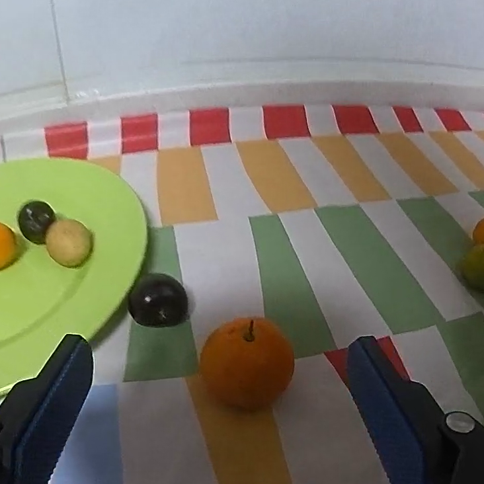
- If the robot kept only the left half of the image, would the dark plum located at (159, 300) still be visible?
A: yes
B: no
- A
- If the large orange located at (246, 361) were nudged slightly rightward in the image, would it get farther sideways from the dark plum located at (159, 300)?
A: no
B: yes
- B
